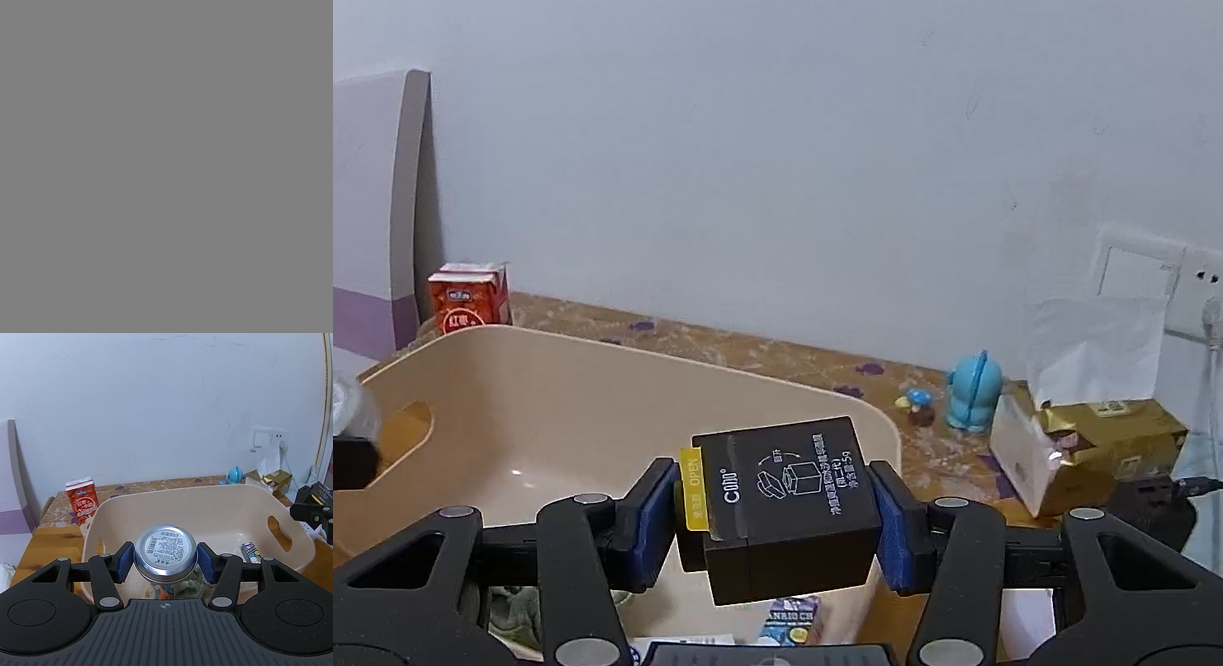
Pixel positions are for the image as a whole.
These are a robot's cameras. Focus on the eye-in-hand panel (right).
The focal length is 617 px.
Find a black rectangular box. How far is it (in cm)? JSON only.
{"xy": [792, 506], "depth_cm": 11.4}
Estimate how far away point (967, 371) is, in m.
0.492
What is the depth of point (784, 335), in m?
0.642
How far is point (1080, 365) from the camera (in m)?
0.428
